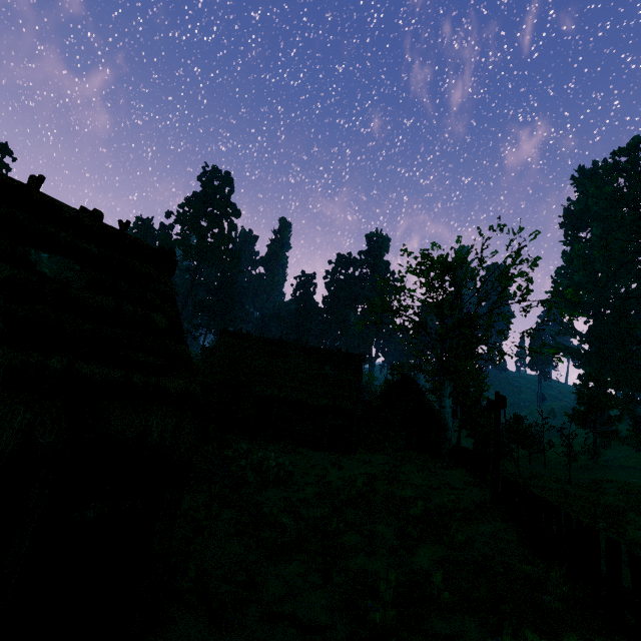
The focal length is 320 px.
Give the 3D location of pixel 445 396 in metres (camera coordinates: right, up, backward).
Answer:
(8.52, -5.16, -21.89)

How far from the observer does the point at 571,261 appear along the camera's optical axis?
243 ft

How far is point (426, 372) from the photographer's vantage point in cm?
4241

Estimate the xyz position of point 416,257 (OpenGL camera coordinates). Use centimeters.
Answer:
(683, 447, -2289)

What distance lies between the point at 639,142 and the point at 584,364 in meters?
45.9

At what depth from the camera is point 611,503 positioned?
14969mm

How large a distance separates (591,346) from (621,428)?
84.9 ft

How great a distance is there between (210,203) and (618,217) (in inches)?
3416

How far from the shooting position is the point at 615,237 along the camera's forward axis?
195ft

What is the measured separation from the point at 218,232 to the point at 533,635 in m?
83.7

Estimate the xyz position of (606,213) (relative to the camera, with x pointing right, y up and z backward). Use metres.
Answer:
(60.28, 22.49, -67.56)

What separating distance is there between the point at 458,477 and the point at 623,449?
222ft

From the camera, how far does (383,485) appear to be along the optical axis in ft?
44.3

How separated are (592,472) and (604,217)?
53.4 m

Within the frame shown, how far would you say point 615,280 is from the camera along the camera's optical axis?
218 feet

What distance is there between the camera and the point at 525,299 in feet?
71.9

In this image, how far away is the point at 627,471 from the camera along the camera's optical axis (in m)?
34.6

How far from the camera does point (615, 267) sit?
2689 inches
